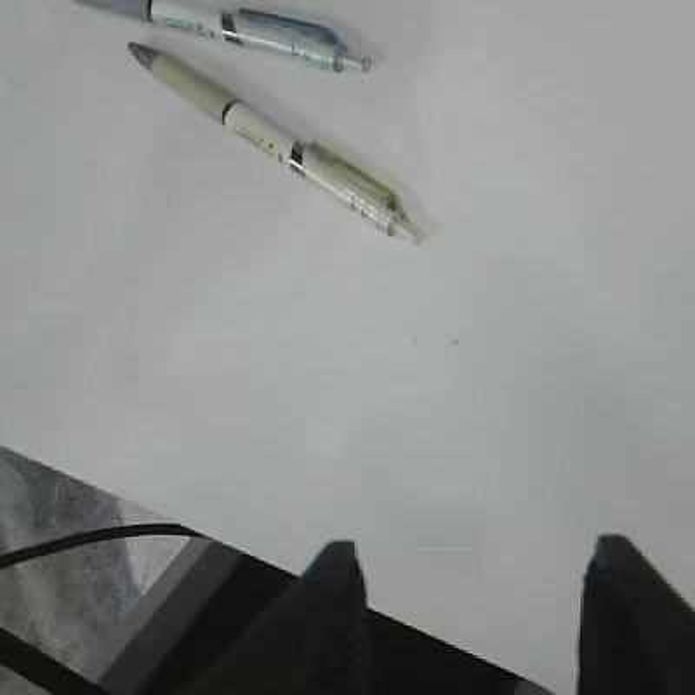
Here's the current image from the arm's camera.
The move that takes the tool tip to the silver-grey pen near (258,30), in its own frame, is 7.9 cm left, 6.0 cm up and 27.5 cm forward.
